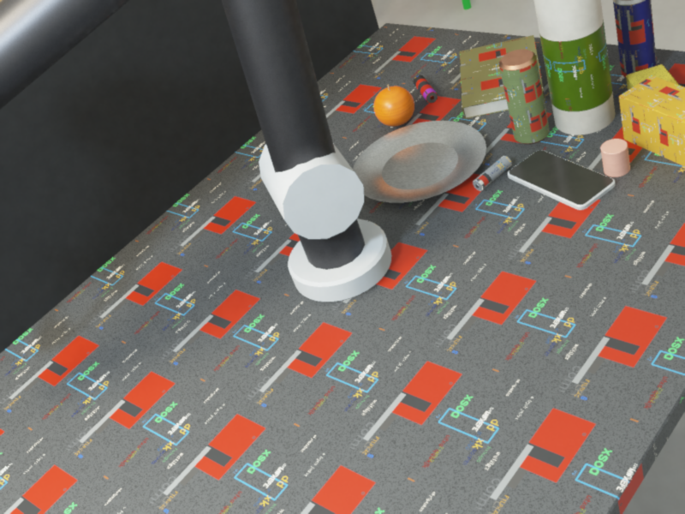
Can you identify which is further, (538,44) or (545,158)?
(538,44)

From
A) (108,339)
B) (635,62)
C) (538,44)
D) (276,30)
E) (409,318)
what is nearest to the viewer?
(276,30)

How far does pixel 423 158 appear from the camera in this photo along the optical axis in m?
1.445

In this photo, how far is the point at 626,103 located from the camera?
4.246 ft

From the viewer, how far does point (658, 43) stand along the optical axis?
2.766 metres

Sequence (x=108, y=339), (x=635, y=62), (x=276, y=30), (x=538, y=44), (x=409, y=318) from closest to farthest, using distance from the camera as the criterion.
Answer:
(x=276, y=30)
(x=409, y=318)
(x=108, y=339)
(x=635, y=62)
(x=538, y=44)

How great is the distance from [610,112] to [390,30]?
0.584 m

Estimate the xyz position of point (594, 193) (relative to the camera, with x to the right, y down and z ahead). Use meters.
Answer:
(0.336, -0.085, 1.259)

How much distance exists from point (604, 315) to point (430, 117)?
1.820 ft

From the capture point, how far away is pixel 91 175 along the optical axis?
4.805 feet

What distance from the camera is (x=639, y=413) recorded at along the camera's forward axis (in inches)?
38.53

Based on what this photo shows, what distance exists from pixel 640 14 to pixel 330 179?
0.565 metres

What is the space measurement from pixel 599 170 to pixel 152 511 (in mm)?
741

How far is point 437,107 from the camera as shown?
155.5 centimetres

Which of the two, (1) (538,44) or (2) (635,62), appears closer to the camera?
(2) (635,62)

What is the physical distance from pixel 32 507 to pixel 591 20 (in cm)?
95.0

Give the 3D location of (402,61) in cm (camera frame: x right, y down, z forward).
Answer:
(10.8, -35.5, 171.3)

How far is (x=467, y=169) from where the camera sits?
1.377 meters

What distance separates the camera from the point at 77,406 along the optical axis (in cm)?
124.0

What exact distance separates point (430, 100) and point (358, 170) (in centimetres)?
20.7

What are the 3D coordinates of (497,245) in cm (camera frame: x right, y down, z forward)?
(20.4, -1.5, 124.7)

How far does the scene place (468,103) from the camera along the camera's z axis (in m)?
1.496

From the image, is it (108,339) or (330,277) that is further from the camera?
(108,339)
